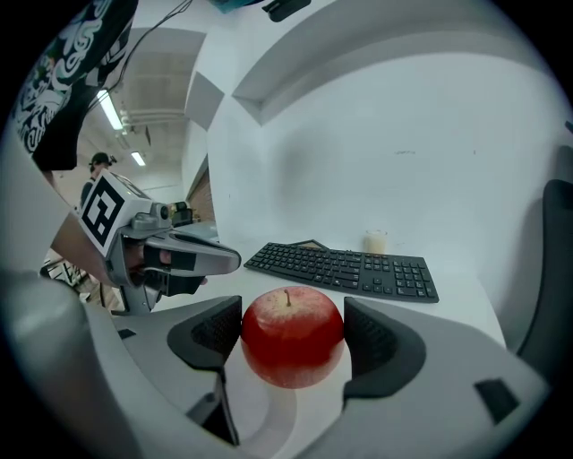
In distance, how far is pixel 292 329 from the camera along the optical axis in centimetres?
6.5

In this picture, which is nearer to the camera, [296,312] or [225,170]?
[296,312]

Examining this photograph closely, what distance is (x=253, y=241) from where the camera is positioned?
0.63 meters

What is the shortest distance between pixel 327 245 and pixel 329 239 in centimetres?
2.6

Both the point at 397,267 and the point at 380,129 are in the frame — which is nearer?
the point at 397,267

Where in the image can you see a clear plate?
(271, 418)

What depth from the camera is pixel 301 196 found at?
0.54 meters

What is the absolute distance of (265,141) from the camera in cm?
60.7

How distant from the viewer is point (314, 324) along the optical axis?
6.9 cm

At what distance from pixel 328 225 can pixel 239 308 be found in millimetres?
438

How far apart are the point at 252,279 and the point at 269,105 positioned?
2.484 ft

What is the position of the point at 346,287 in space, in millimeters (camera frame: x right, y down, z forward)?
(112, 109, 238)

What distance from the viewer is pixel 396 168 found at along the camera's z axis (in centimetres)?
27.6

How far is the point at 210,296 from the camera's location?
26.8 centimetres

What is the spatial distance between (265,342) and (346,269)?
0.26 metres

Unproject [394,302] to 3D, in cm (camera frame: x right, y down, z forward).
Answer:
(19.4, 13.1, 19.4)

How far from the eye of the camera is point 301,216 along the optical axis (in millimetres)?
561

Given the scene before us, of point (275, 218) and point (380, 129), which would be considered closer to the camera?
point (380, 129)
